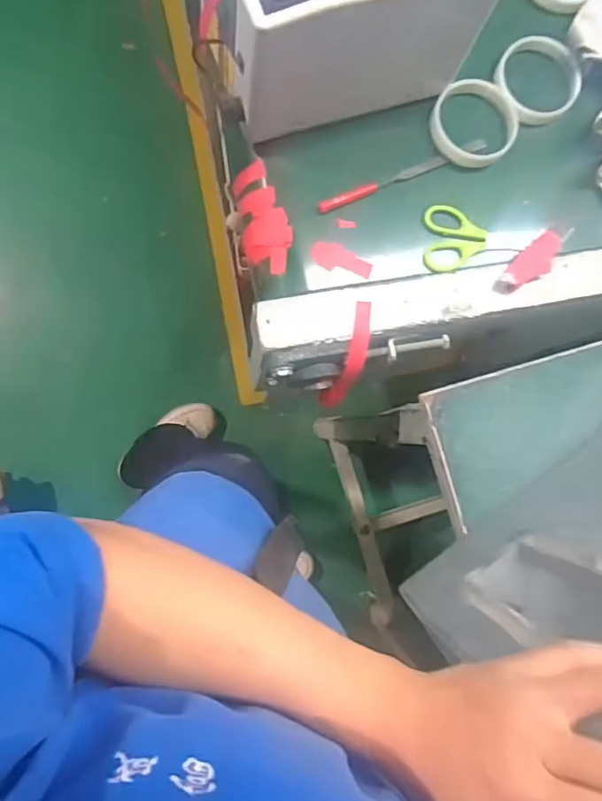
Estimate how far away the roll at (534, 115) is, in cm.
55.0
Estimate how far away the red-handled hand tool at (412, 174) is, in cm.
53.7
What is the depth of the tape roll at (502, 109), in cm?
54.3
